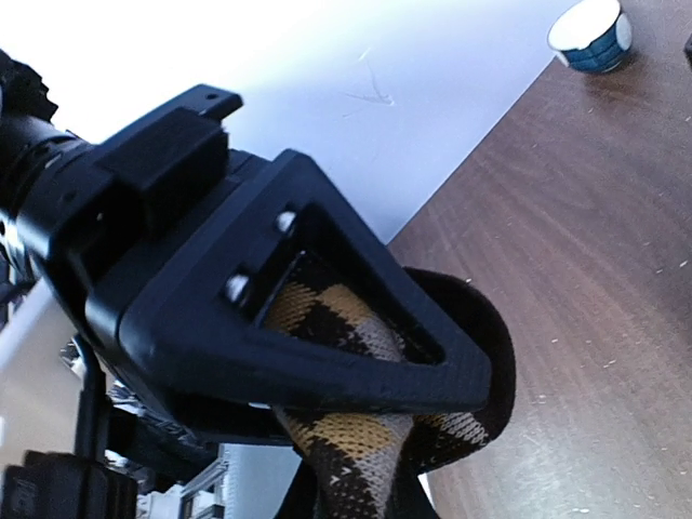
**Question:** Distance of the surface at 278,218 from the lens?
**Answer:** 0.078 m, roughly.

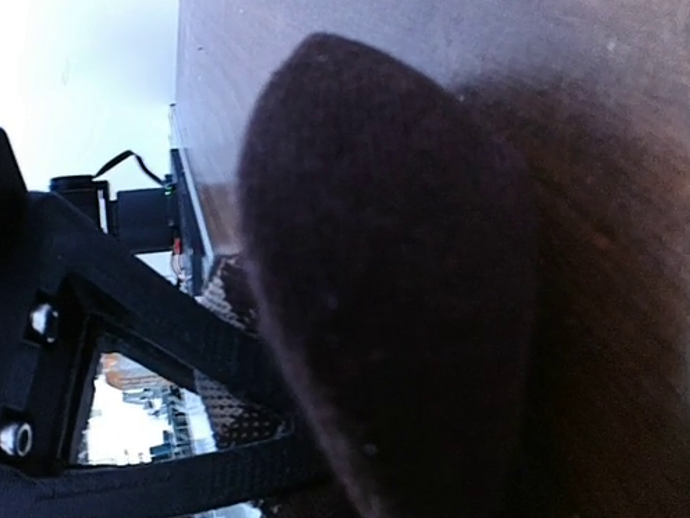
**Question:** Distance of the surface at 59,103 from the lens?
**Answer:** 0.504 m, roughly.

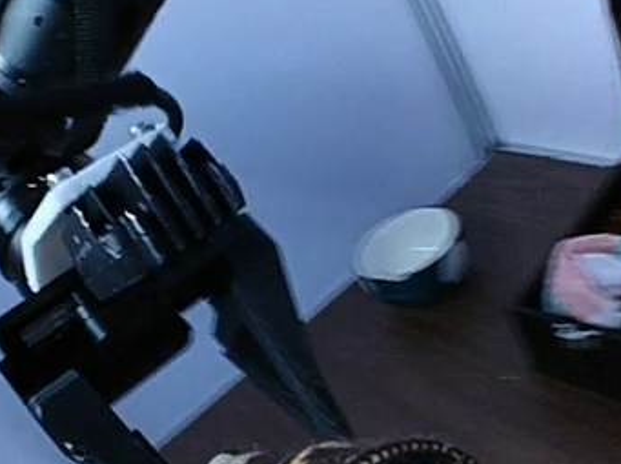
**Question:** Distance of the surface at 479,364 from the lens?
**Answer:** 0.517 m, roughly.

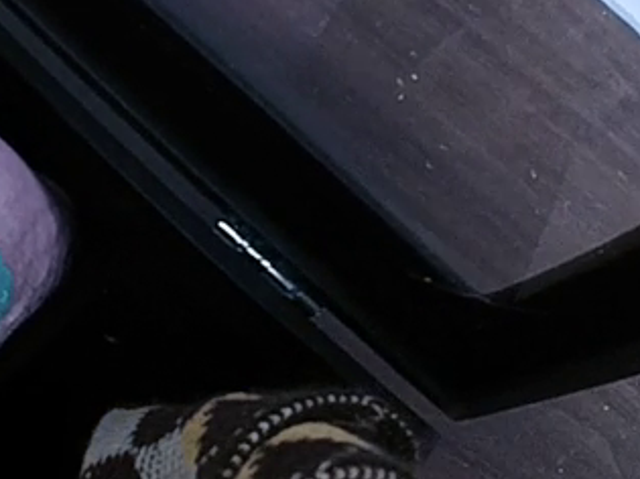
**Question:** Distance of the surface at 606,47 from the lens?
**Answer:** 0.351 m, roughly.

